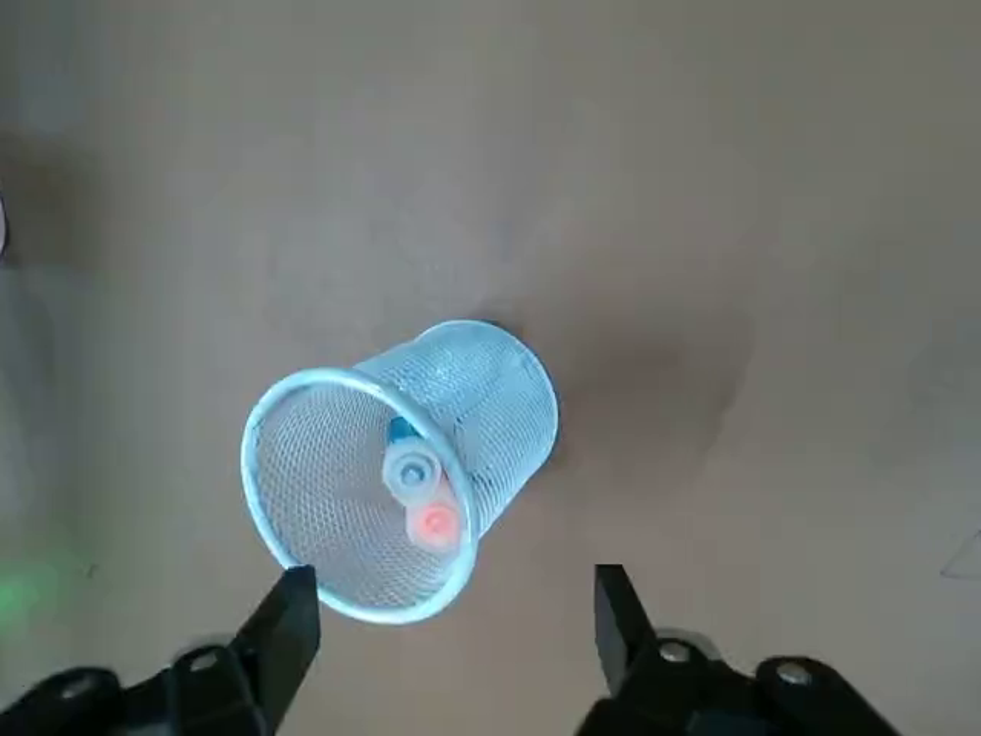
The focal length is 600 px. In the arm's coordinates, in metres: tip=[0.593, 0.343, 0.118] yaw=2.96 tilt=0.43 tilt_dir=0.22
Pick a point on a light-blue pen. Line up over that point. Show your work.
Light-blue pen: pixel (410, 468)
Spot straight below the gripper: (578, 426)
Error right in the picture ≈ -0.030 m
Error up in the picture ≈ 0.015 m (measured in the arm's xy plane; from this camera angle, the point appears below the landing spot)
Picture right, in the arm's axes = (cos(yaw), sin(yaw)) = (cos(2.96), sin(2.96)) = (-0.984, 0.181)
Picture up, in the arm's axes = (-sin(yaw), cos(yaw)) = (-0.181, -0.984)
Move = error right * picture right + error up * picture up = -0.030 * (-0.984, 0.181) + 0.015 * (-0.181, -0.984) = (0.027, -0.020) m
Target = tip + move = (0.593, 0.343) + (0.027, -0.020) = (0.620, 0.323) m
Length of the move = sqrt(0.027^2 + (-0.020)^2) = 0.034 m
Already lined up (within 0.02 m)? 0.034 >= 0.02, so no
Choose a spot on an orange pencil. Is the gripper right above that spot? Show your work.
Orange pencil: pixel (434, 523)
Spot straight below the gripper: (578, 426)
Error right in the picture ≈ -0.021 m
Error up in the picture ≈ -0.002 m
Picture right, in the arm's axes = (cos(yaw), sin(yaw)) = (cos(2.96), sin(2.96)) = (-0.984, 0.181)
Picture up, in the arm's axes = (-sin(yaw), cos(yaw)) = (-0.181, -0.984)
Move = error right * picture right + error up * picture up = -0.021 * (-0.984, 0.181) + (-0.002) * (-0.181, -0.984) = (0.021, -0.002) m
Target = tip + move = (0.593, 0.343) + (0.021, -0.002) = (0.614, 0.341) m
Length of the move = sqrt(0.021^2 + (-0.002)^2) = 0.021 m
Lined up (within 0.02 m)? 0.021 >= 0.02, so no
